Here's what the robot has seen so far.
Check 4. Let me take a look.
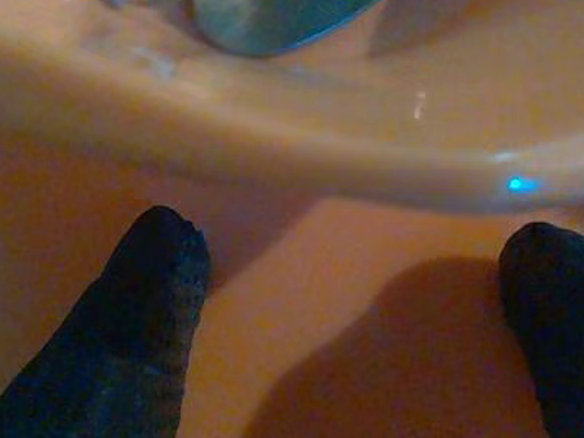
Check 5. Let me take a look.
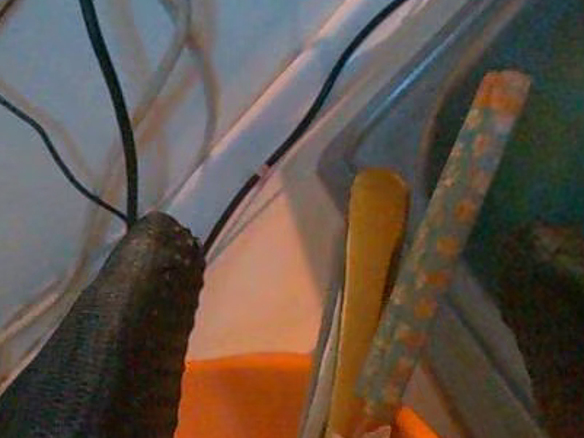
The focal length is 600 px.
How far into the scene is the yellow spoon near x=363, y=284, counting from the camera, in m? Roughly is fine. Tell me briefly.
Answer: About 0.12 m from the camera.
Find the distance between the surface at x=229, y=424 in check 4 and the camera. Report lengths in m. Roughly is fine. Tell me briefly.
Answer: 0.09 m from the camera.
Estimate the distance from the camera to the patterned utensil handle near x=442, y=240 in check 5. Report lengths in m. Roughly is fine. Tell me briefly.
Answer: 0.11 m from the camera.
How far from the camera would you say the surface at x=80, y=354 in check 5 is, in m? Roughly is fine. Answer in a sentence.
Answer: It's 0.07 m away.
